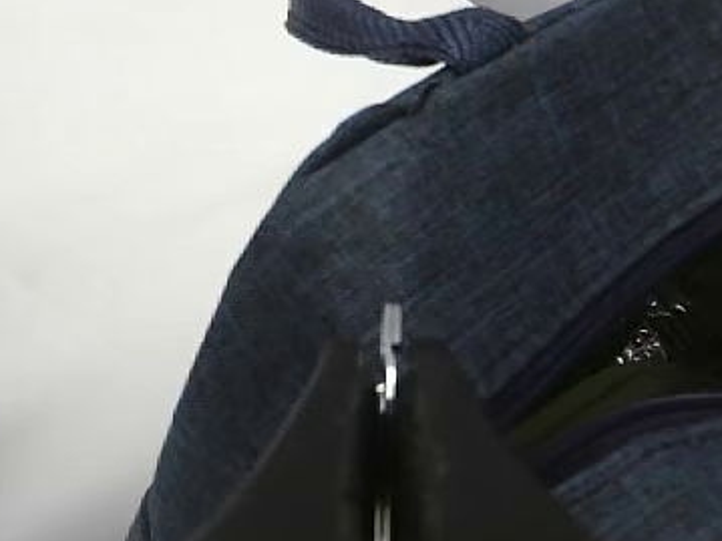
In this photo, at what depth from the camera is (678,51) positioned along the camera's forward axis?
18.5 centimetres

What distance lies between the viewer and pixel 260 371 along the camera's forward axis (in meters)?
0.167

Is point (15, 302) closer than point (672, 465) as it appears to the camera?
No

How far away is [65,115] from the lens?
476 mm

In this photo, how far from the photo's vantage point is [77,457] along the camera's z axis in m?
0.345

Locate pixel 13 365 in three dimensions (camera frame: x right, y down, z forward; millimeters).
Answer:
(-127, 34, 370)

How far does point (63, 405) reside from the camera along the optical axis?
0.360 metres

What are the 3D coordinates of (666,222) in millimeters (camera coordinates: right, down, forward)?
(56, -9, 179)

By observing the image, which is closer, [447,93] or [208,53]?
[447,93]

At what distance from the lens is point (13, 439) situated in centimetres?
34.8

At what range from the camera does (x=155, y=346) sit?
382 millimetres

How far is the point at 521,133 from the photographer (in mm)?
169

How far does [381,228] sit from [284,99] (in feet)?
1.161

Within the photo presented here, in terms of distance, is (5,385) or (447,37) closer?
(447,37)

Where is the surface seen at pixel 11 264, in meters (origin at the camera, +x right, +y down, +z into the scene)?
(-0.141, -0.003, 0.405)

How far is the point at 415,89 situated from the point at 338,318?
0.042 metres

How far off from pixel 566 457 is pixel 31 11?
1.529 ft

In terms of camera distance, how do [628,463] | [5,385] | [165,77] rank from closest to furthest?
[628,463] → [5,385] → [165,77]

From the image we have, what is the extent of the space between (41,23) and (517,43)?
0.420 meters

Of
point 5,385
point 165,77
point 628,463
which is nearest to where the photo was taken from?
point 628,463

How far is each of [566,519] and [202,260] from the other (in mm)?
346

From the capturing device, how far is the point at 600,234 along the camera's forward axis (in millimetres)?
173
